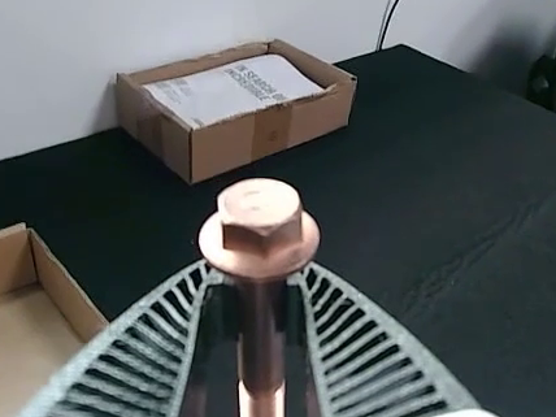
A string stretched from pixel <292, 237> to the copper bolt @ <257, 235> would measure 0.8 centimeters.
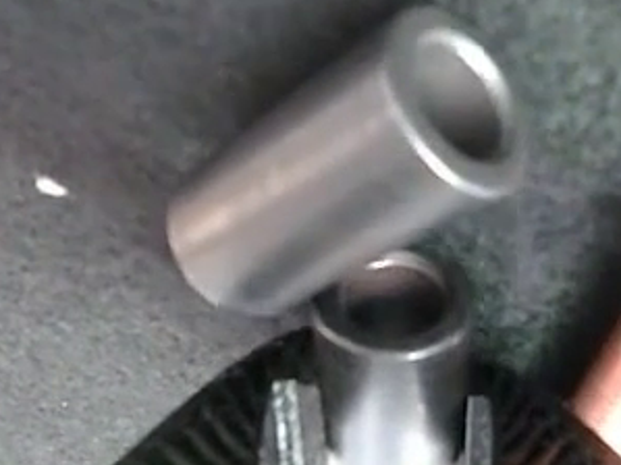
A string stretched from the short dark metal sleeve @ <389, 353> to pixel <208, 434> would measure 2.3 centimeters.
